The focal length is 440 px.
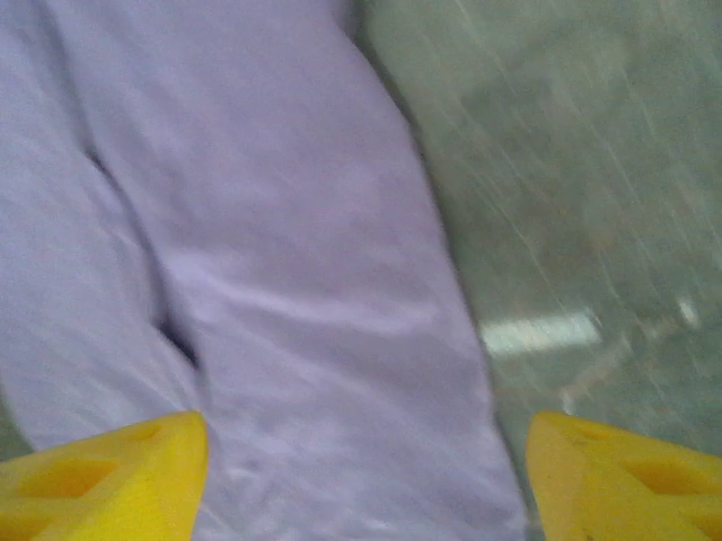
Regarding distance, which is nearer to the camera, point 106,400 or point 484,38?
point 484,38

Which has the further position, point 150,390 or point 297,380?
point 150,390

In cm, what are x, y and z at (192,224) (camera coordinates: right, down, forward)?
(-7.5, -1.8, 19.0)

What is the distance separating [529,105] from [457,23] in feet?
0.114

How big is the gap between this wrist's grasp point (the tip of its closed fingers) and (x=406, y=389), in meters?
0.094

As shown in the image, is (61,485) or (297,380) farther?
(297,380)

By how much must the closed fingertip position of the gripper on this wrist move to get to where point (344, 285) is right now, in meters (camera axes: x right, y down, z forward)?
(-0.009, -0.028, 0.085)

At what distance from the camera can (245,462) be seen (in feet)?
0.723

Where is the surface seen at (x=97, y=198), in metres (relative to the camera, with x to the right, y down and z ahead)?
(-0.122, -0.031, 0.200)

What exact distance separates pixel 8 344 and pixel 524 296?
0.276 meters

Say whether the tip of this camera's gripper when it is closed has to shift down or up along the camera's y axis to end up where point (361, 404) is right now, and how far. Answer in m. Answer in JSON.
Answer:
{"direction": "down", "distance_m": 0.025}

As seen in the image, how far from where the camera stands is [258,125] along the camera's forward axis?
0.552 ft

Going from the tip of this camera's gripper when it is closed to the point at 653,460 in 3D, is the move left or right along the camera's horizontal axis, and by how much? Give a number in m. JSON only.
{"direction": "right", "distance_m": 0.046}

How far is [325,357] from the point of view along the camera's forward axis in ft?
0.624

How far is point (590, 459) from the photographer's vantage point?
69mm

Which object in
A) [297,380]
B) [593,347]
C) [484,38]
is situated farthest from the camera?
[297,380]

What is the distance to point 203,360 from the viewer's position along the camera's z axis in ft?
0.679

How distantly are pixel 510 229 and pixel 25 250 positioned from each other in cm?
23.3

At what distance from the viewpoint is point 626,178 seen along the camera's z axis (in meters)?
0.140

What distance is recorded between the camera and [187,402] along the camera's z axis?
21.7 centimetres

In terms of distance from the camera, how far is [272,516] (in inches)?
9.02

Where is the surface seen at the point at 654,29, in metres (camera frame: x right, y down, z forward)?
(0.084, -0.069, 0.126)

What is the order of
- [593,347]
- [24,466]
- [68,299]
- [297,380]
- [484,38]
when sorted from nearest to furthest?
[24,466], [484,38], [593,347], [297,380], [68,299]

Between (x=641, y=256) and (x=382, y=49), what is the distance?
11.1cm

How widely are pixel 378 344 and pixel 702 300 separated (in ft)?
0.375

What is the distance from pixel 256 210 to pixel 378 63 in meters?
0.073

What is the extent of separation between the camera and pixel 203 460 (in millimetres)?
92
